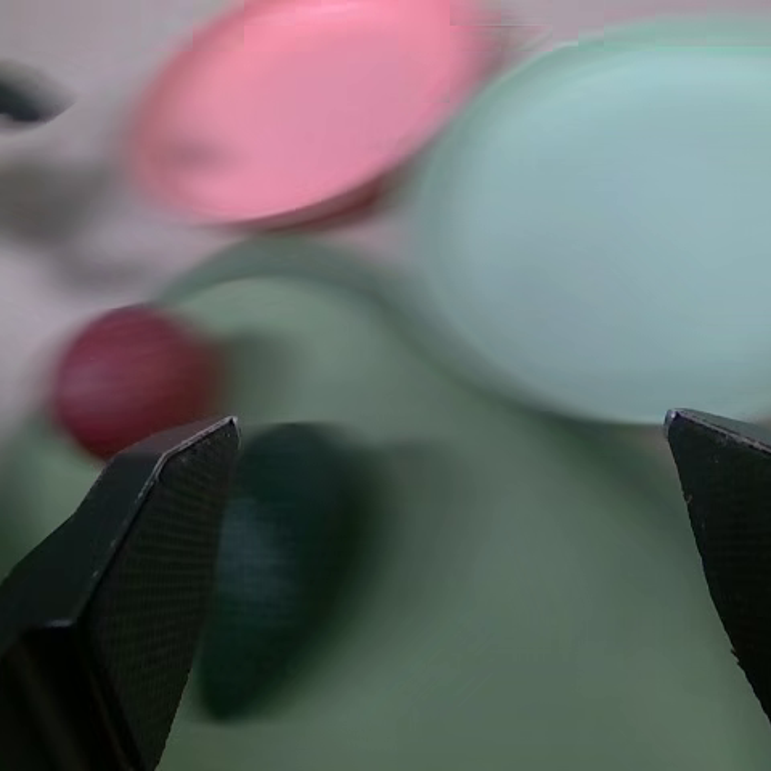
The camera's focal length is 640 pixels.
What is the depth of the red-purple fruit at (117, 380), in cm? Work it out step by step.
Physical size ≈ 5.8 cm
Edges: (50, 408), (207, 343)
Size in pixels = √((207 − 50)² + (408 − 343)²) = 170 px
Distance = focal length × physical size / size in pixels = 640 × 5.8 / 170 = 21.8 cm
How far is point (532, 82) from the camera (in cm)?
28.0
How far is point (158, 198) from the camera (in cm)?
32.9
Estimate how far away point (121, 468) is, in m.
0.073
